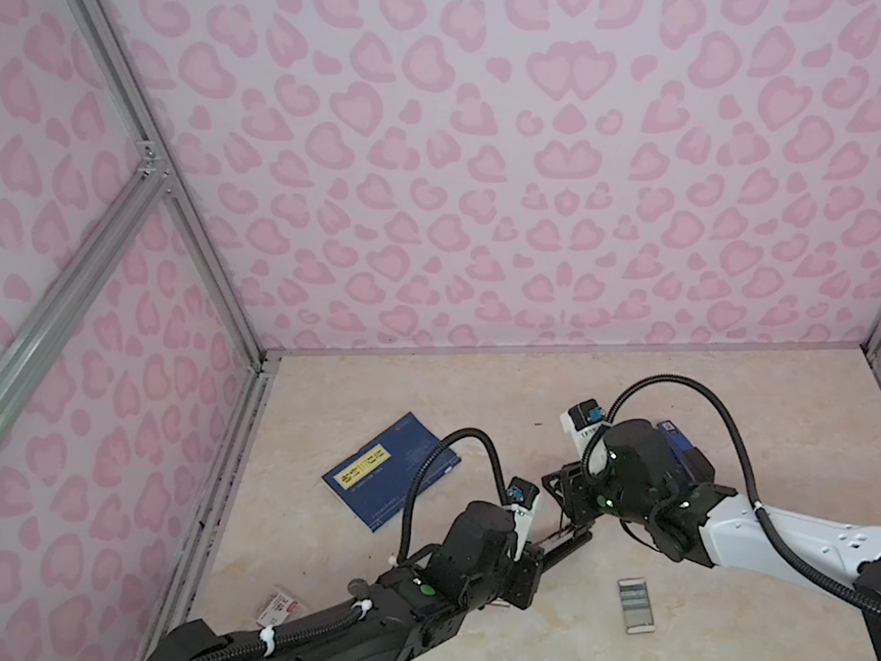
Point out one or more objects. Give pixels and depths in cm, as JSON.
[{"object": "silver staple tray", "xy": [635, 599], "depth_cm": 91.5}]
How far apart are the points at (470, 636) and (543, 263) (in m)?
0.613
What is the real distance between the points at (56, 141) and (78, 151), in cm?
2.9
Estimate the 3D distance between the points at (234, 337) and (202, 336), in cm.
9.0
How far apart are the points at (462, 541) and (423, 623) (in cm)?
9.1
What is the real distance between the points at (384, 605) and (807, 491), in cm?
72.9
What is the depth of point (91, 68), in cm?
82.2
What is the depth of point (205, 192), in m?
0.999
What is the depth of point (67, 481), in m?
0.784
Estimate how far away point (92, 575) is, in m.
0.826
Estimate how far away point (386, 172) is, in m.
0.989
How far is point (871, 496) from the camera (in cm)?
103.7
